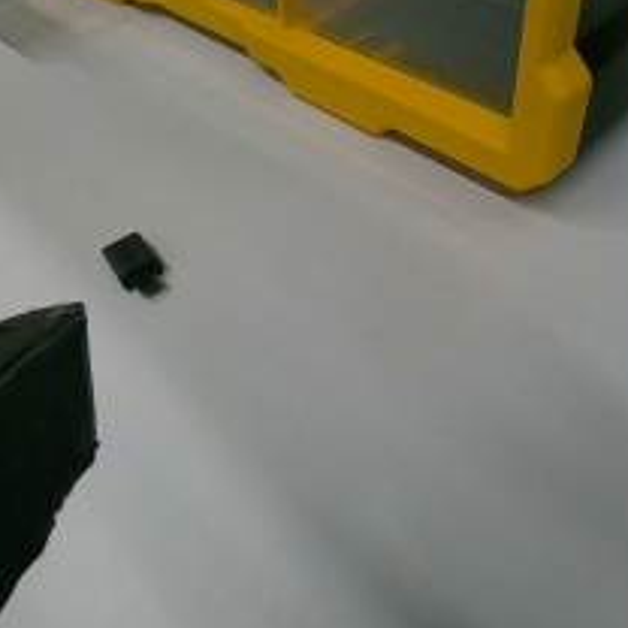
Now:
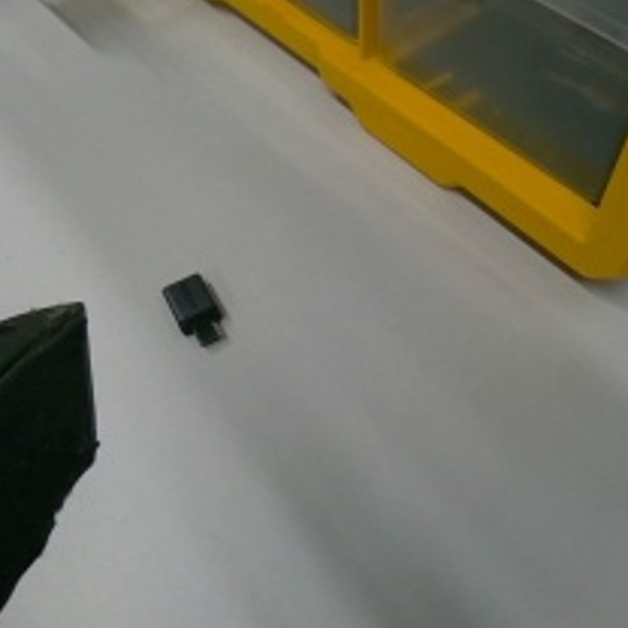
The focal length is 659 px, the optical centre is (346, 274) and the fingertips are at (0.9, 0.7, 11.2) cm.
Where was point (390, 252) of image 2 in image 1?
[327, 196]
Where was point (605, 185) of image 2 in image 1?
[514, 87]
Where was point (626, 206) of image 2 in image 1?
[535, 98]
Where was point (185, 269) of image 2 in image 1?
[123, 230]
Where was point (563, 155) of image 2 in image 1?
[479, 78]
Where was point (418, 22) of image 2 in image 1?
out of view
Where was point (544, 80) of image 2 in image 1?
[455, 17]
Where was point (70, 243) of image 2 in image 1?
[13, 226]
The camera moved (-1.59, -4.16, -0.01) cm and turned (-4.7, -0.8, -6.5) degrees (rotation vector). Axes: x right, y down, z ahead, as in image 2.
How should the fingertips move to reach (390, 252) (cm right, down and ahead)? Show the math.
Same point in image 1: (327, 196)
Lens distortion: small
Corrected for the turn = (327, 196) rotated by (4.7, 0.8, 6.5) degrees = (348, 140)
Parallax in y = 140 - 252 = -112 px
Pixels from centre = 140 - 274 = -134 px
Depth = (focal length × move down - pixels from centre × move ahead) / parallax = (659 × (-4.16) - (-134) × (-0.01)) / (-112) = (-2741.44 - 1.34) / (-112) = -2742.78 / (-112) = 24.5 cm
Right of the camera = (x - centre x) × depth / focal length = (390 - 346) × 24.5 / 659 = 1.6 cm
Down from the camera = (y - centre y) × depth / focal length = (252 - 274) × 24.5 / 659 = -0.8 cm
From the fingertips = (right, down, depth) - fingertips = (1.6, -0.8, 24.5) - (0.9, 0.7, 11.2) = (0.7, -1.5, 13.3) cm
Between the fingers? no
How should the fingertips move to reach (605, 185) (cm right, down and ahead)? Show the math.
Same point in image 1: (514, 87)
Lens distortion: small
Corrected for the turn = (514, 87) rotated by (4.7, 0.8, 6.5) degrees = (552, 48)
Parallax in y = 48 - 185 = -137 px
Pixels from centre = 48 - 274 = -226 px
Depth = (focal length × move down - pixels from centre × move ahead) / parallax = (659 × (-4.16) - (-226) × (-0.01)) / (-137) = (-2741.44 - 2.26) / (-137) = -2743.7 / (-137) = 20.0 cm
Right of the camera = (x - centre x) × depth / focal length = (605 - 346) × 20.0 / 659 = 7.9 cm
Down from the camera = (y - centre y) × depth / focal length = (185 - 274) × 20.0 / 659 = -2.7 cm
From the fingertips = (right, down, depth) - fingertips = (7.9, -2.7, 20.0) - (0.9, 0.7, 11.2) = (7.0, -3.4, 8.8) cm
Between the fingers? no
